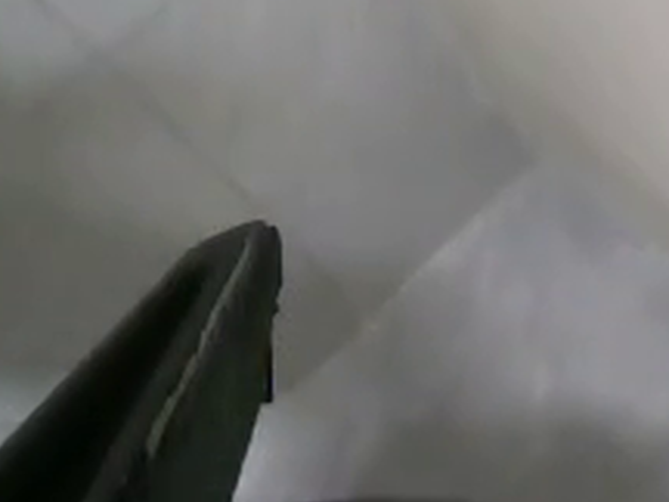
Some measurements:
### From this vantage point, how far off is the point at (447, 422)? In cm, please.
Around 90 centimetres.

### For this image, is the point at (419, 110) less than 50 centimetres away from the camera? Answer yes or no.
no

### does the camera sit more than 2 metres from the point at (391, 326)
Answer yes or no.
no

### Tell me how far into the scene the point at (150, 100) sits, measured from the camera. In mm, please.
I'd estimate 749 millimetres.

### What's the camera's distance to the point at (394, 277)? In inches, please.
Approximately 38 inches.

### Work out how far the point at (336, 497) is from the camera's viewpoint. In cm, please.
93 centimetres or so.

